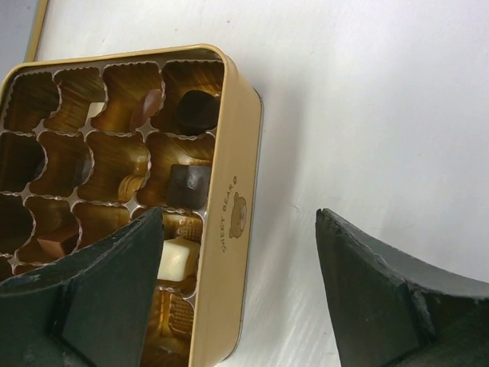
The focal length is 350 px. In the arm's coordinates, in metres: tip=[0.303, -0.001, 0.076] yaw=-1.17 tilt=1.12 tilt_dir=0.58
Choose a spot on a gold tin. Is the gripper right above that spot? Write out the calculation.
Gold tin: at (77, 169)
Spot straight below the gripper: (281, 224)
Error right in the image ≈ -0.137 m
Error up in the image ≈ 0.040 m
Image right, in the arm's axes = (cos(yaw), sin(yaw)) = (cos(-1.17), sin(-1.17)) = (0.390, -0.921)
Image up, in the arm's axes = (-sin(yaw), cos(yaw)) = (0.921, 0.390)
Move = error right · image right + error up · image up = -0.137 · (0.390, -0.921) + 0.040 · (0.921, 0.390) = (-0.017, 0.142) m
New position = tip + move = (0.303, -0.001) + (-0.017, 0.142) = (0.286, 0.141) m
Length of the move = √((-0.017)² + 0.142²) = 0.143 m
Lined up (within 0.02 m)? 0.143 ≥ 0.02, so no
